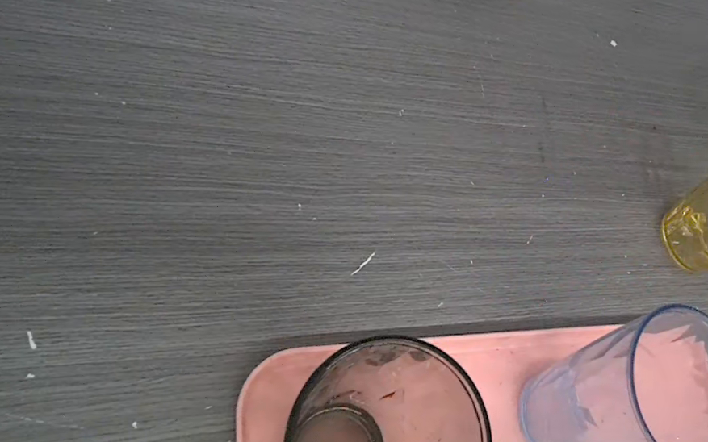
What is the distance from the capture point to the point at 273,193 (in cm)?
38.9

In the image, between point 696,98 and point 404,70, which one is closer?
point 404,70

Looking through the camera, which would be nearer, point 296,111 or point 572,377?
point 572,377

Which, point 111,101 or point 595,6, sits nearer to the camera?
point 111,101

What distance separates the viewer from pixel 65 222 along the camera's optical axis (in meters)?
0.355

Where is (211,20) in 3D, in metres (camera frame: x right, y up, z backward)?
(-0.094, 0.130, -0.428)

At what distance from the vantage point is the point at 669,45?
556 millimetres

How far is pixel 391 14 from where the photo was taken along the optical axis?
0.472m

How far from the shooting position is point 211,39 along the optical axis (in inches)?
16.65

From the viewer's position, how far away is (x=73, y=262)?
1.138ft

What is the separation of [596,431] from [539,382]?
72 millimetres

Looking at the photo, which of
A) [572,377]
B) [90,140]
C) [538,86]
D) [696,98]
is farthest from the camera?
[696,98]

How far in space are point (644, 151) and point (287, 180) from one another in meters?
0.340

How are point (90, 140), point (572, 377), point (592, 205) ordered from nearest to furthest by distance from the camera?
point (572, 377)
point (90, 140)
point (592, 205)

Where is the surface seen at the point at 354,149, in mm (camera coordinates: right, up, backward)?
(5, 48, -416)

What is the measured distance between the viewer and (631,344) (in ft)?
0.804

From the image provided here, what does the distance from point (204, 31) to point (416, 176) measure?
0.174m

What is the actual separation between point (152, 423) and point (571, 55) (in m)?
0.453

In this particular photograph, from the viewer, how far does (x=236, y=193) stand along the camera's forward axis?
0.383 metres

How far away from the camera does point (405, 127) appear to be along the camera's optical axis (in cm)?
43.4

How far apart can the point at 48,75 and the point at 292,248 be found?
0.567 feet

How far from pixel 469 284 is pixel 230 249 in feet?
0.546

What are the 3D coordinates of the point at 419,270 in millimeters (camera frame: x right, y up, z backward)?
(50, -34, -390)
